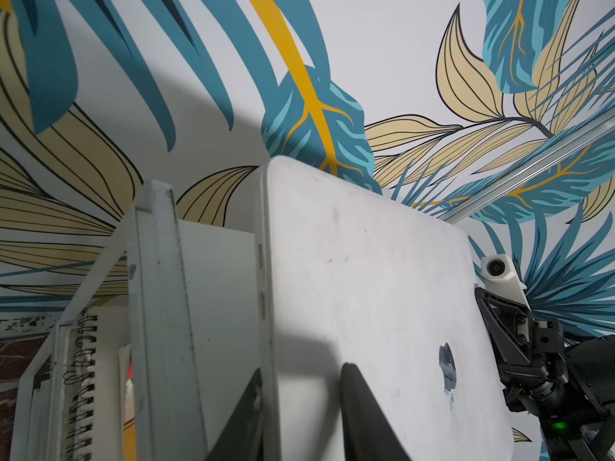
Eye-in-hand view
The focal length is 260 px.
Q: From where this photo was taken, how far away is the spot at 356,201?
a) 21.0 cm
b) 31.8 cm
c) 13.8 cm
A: c) 13.8 cm
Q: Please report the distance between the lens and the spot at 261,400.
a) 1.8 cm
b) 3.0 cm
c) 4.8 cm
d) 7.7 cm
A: d) 7.7 cm
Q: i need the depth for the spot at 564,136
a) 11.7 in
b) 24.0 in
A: b) 24.0 in
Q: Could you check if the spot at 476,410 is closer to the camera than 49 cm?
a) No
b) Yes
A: b) Yes
